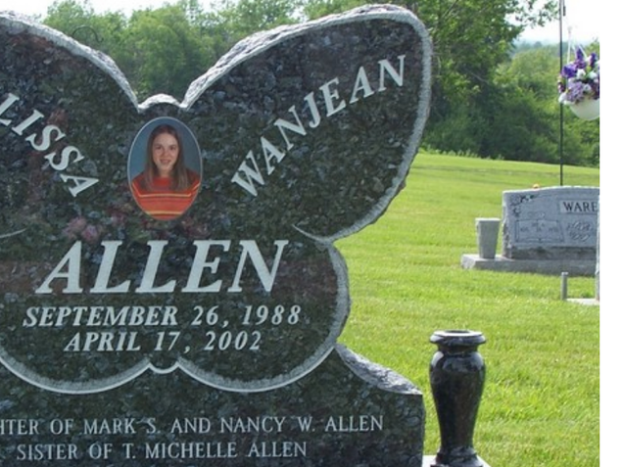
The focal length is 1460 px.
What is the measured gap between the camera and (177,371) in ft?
16.9

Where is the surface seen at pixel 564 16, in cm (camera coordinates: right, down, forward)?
(253, -219, 1506)

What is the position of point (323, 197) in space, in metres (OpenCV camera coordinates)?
(0.04, -0.13, 5.20)

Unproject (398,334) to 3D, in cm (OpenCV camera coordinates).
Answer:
(54, 63, 931)

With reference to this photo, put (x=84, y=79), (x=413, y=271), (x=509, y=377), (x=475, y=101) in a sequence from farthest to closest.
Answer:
1. (x=475, y=101)
2. (x=413, y=271)
3. (x=509, y=377)
4. (x=84, y=79)

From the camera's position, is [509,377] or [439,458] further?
[509,377]

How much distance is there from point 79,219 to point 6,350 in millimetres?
520

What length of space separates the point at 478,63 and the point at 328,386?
28148mm

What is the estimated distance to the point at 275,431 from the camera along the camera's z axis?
522cm

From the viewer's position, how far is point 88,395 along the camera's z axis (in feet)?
16.6

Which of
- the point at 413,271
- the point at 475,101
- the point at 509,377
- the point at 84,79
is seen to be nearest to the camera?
the point at 84,79

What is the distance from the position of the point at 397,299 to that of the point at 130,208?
6161mm

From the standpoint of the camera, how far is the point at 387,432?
5.29 m

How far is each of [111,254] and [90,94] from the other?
557mm

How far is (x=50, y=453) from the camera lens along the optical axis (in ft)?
16.6

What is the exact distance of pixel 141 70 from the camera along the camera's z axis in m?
27.8

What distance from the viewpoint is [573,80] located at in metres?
12.6

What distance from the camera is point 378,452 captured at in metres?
5.29

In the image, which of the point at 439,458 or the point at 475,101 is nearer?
the point at 439,458

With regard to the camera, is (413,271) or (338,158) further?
(413,271)

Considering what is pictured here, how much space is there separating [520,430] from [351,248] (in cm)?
809

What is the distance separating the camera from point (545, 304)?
10867 mm

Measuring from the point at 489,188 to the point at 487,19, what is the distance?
9.44m
